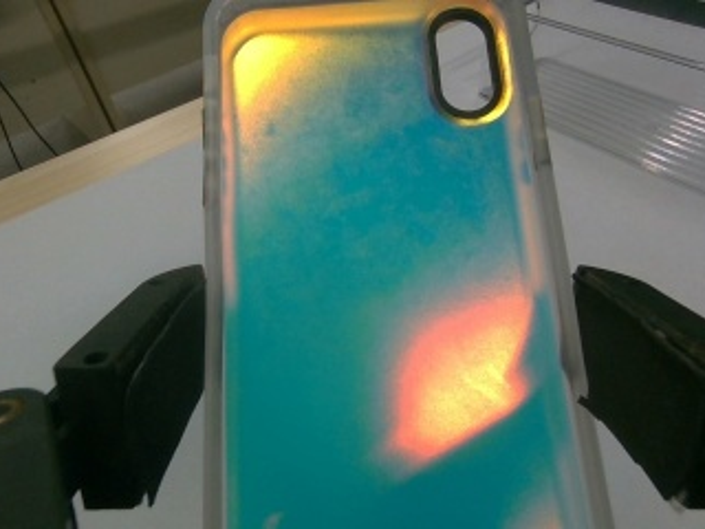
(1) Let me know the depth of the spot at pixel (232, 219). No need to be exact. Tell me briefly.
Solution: The camera is 90 mm from the spot at pixel (232, 219).
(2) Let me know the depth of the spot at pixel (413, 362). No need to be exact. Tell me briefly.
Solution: The camera is 85 mm from the spot at pixel (413, 362).
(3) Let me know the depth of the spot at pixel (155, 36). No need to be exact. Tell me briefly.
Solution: The camera is 1359 mm from the spot at pixel (155, 36).
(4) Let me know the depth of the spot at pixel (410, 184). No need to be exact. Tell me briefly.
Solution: The camera is 92 mm from the spot at pixel (410, 184).
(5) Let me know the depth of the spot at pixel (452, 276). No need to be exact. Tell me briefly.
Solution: The camera is 88 mm from the spot at pixel (452, 276).
